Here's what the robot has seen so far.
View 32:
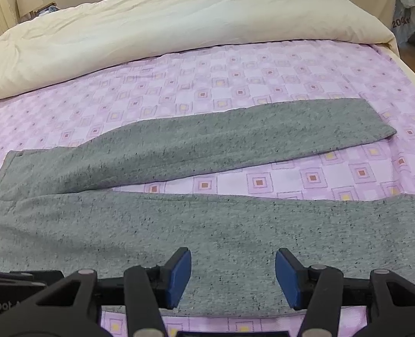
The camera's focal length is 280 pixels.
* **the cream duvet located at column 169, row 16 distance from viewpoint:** 0.84 meters
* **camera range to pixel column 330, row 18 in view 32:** 0.73 meters
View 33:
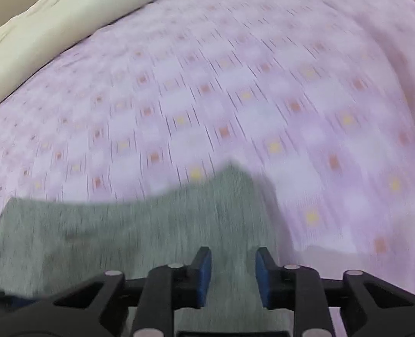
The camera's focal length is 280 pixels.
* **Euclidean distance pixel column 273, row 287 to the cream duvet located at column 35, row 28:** 1.04 meters
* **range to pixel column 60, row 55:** 0.65 meters
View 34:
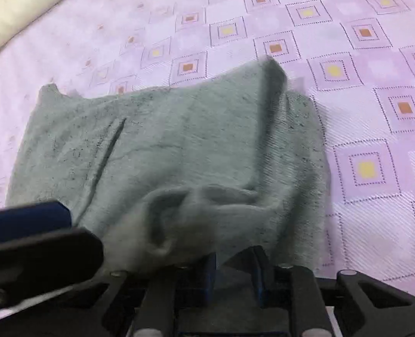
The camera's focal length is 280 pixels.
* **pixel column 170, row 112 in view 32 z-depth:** 0.56 meters
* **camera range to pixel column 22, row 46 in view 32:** 0.99 meters
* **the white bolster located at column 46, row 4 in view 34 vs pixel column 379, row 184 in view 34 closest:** Pixel column 379, row 184 in view 34
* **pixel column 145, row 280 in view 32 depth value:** 0.08 meters
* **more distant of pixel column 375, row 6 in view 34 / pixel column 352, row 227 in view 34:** Pixel column 375, row 6 in view 34
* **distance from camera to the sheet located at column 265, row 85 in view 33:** 0.32 meters
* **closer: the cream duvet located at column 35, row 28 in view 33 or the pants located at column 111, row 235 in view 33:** The pants
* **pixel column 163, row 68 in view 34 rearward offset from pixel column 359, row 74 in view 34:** 0.09 meters
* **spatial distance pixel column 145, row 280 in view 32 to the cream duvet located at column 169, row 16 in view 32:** 0.93 meters
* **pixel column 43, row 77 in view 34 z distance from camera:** 0.42 meters
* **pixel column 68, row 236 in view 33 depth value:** 0.28 meters
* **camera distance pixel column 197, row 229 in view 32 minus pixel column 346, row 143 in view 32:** -0.06 meters
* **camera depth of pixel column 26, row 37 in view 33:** 0.73 meters
